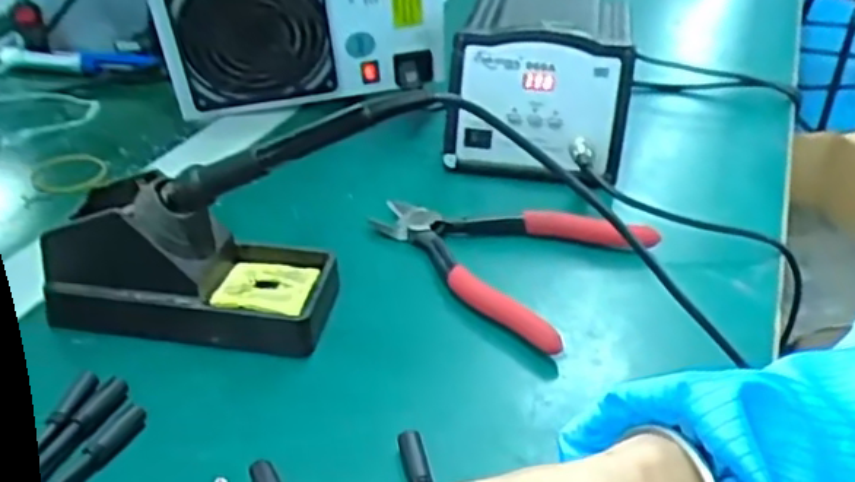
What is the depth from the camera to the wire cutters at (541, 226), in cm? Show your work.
Edges: (388, 200), (656, 244)
Real size across the view ≈ 17.3 cm
Apparent size = √((656 − 388)² + (244 − 200)²) = 272 px
Focal length ≈ 850 px
Depth = focal length × real size / apparent size = 850 × 17.3 / 272 = 54.1 cm
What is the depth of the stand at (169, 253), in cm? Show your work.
Edges: (39, 240), (338, 278)
Real size across the view ≈ 16.6 cm
Apparent size = √((338 − 39)² + (278 − 240)²) = 301 px
Depth = focal length × real size / apparent size = 850 × 16.6 / 301 = 46.9 cm
